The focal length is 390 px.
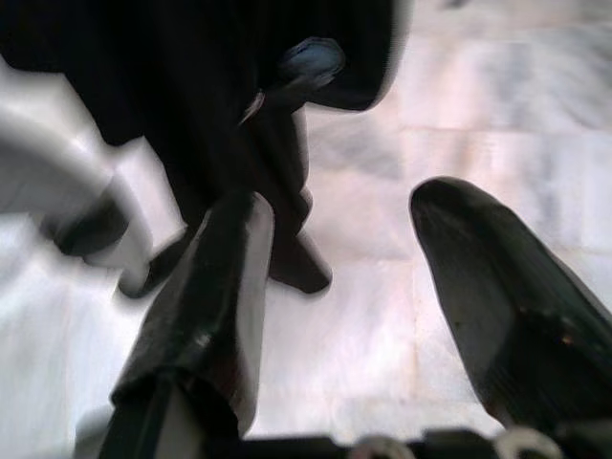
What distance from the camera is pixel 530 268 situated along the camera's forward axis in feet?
0.204

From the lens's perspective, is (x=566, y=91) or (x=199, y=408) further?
(x=566, y=91)

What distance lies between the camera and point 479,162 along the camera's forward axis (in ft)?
2.824

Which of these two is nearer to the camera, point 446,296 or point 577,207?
point 446,296

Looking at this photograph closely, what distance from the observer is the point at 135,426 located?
5.9cm

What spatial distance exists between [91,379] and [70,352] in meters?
0.065

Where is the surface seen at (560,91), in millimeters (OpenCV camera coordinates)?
(604, -320, 917)

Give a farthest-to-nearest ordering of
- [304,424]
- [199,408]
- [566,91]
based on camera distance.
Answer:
[566,91] > [304,424] > [199,408]

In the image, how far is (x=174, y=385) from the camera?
64mm

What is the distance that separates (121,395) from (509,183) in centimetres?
92.2

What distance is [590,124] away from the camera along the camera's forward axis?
35.04 inches

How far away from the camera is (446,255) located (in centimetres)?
8.5

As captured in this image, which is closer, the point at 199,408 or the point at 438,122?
the point at 199,408

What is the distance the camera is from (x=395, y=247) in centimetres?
79.0

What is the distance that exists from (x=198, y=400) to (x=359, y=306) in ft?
2.266

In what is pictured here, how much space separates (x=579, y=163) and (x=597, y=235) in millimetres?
170

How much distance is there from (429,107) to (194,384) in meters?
0.940

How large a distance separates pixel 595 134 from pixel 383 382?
29.34 inches

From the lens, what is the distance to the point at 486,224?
0.236 ft

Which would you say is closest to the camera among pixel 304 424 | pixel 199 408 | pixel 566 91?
pixel 199 408

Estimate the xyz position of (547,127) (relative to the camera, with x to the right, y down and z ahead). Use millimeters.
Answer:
(554, -225, 888)

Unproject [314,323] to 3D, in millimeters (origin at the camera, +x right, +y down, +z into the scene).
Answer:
(11, 186, 723)

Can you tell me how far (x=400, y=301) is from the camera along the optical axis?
74.4cm
